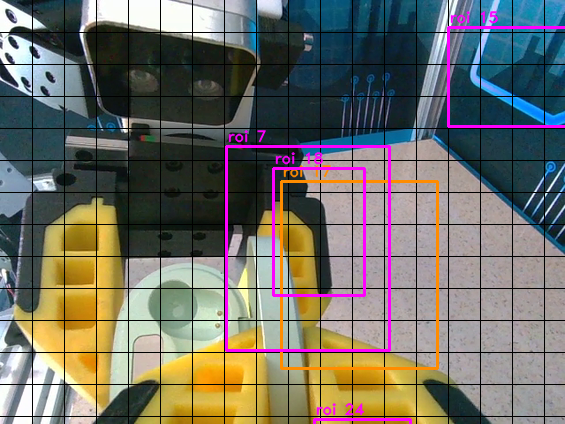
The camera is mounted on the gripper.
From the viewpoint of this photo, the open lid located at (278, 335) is 7.4 centimetres away.
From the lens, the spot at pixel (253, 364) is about 6.9 centimetres away.
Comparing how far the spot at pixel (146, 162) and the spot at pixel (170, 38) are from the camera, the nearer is the spot at pixel (170, 38).
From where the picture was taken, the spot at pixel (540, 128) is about 57.2 centimetres away.
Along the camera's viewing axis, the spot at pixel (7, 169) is 38.4 centimetres out.
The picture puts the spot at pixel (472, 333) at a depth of 43.4 centimetres.
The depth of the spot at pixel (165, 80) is 9.3 centimetres.
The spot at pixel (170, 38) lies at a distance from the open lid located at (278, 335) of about 7.1 centimetres.
